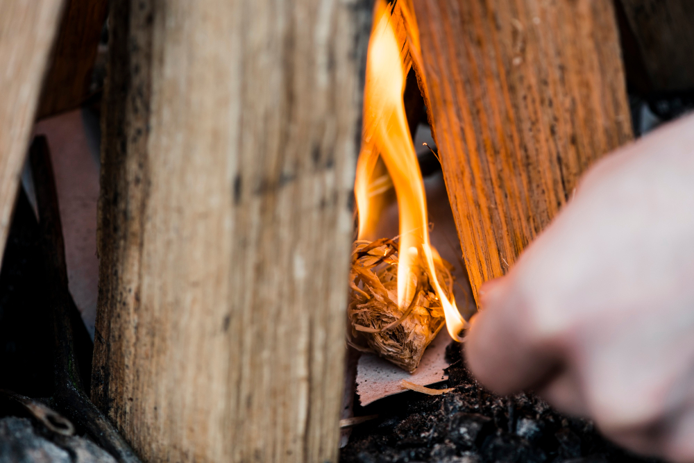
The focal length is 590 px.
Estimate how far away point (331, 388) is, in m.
0.125
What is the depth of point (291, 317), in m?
0.121
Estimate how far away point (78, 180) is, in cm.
22.3
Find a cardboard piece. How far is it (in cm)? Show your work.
Pixel: (392, 375)
Opposite edges: (357, 387), (445, 355)
Apparent size = √((445 - 357)² + (387 - 355)²) = 94 px
Physical size ≈ 2.9 cm
Distance = focal length × physical size / apparent size = 590 × 2.9 / 94 = 18.2 cm
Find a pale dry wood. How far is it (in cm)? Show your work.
Pixel: (424, 389)
Opposite edges: (400, 384), (454, 390)
Apparent size = √((454 - 400)² + (390 - 384)²) = 54 px
Physical size ≈ 1.5 cm
Distance = focal length × physical size / apparent size = 590 × 1.5 / 54 = 16.4 cm
